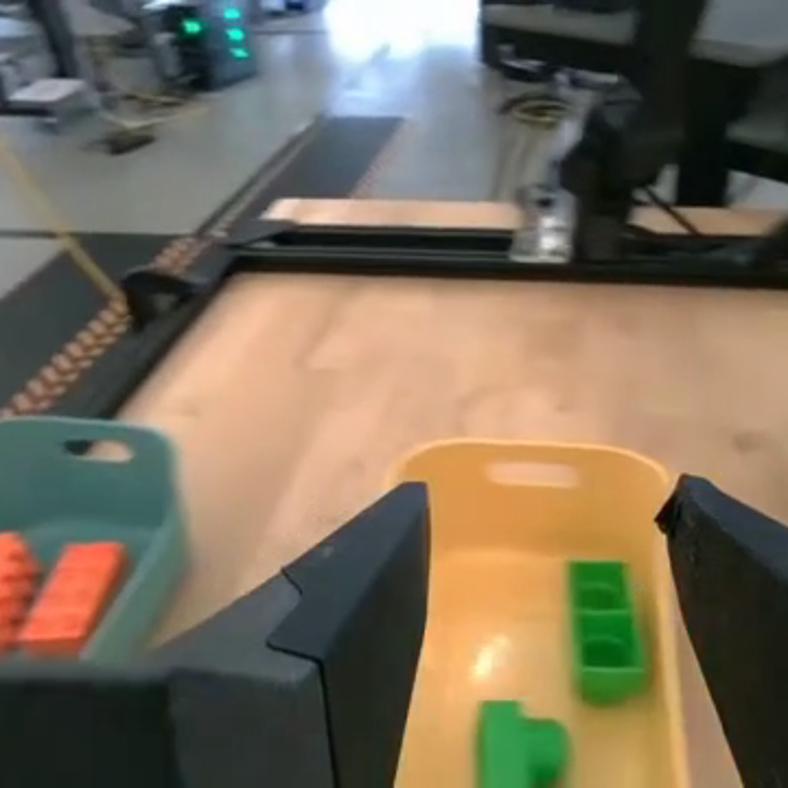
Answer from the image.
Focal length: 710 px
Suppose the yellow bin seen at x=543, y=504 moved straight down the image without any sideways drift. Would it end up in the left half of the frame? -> no
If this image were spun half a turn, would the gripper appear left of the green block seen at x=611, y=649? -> no
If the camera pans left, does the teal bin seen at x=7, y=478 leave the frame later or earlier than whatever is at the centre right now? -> later
